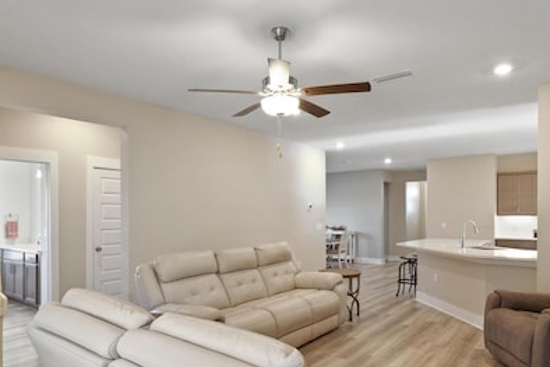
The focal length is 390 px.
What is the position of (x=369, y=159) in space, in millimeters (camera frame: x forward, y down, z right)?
(8767, -511, 2153)

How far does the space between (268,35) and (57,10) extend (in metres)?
1.32

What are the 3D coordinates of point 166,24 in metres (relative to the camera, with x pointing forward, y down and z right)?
(2.64, -1.04, -0.71)

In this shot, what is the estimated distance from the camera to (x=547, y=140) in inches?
144

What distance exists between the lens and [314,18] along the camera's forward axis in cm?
252

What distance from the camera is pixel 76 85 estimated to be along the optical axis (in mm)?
3870

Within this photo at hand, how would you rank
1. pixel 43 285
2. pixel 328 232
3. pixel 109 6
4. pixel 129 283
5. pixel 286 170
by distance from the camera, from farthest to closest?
pixel 328 232, pixel 286 170, pixel 43 285, pixel 129 283, pixel 109 6

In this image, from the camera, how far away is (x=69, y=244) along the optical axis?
514cm

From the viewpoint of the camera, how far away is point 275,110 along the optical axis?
8.78ft

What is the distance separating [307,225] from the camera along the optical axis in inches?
279

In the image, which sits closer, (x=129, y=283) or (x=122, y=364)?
(x=122, y=364)

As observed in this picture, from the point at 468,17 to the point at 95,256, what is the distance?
203 inches

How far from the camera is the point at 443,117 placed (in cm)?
496

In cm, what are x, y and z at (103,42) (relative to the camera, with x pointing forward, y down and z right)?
(293, -102, -124)

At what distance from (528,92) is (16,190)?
23.5 feet

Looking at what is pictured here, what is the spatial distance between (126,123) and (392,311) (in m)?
4.27

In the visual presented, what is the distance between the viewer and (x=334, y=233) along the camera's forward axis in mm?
9995

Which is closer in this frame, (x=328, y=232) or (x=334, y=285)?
(x=334, y=285)

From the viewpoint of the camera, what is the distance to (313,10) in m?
2.42

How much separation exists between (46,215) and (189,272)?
2334mm

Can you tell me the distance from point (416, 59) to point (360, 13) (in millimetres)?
925

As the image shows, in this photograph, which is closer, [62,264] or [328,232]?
[62,264]

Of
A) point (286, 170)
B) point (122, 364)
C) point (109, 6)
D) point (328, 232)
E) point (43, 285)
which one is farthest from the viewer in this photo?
point (328, 232)
